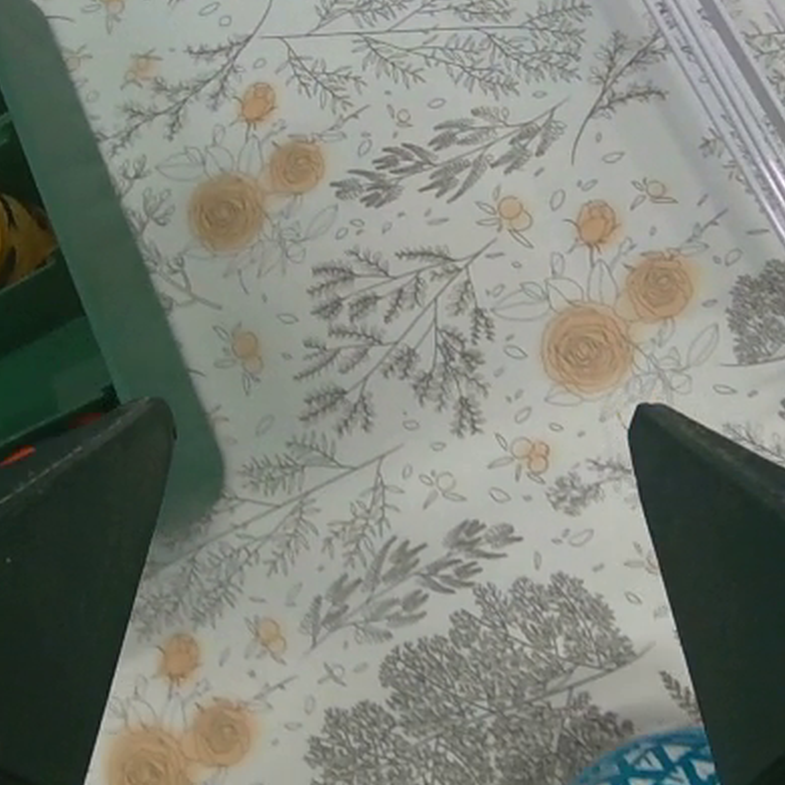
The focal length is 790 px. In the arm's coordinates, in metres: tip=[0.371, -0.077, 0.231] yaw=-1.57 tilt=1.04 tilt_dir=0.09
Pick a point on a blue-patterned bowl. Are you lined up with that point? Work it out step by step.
Blue-patterned bowl: at (667, 763)
Where the gripper would land if lowered vertically: (475, 437)
Error right in the image: about 0.069 m
Error up in the image: about -0.111 m
Image right, in the arm's axes = (cos(yaw), sin(yaw)) = (cos(-1.57), sin(-1.57)) = (0.001, -1.000)
Image up, in the arm's axes = (-sin(yaw), cos(yaw)) = (1.000, 0.001)
Move = error right * image right + error up * image up = 0.069 * (0.001, -1.000) + (-0.111) * (1.000, 0.001) = (-0.111, -0.069) m
New position = tip + move = (0.371, -0.077) + (-0.111, -0.069) = (0.260, -0.146) m
Length of the move = sqrt((-0.111)^2 + (-0.069)^2) = 0.131 m
Lined up (within 0.02 m)? 0.131 >= 0.02, so no
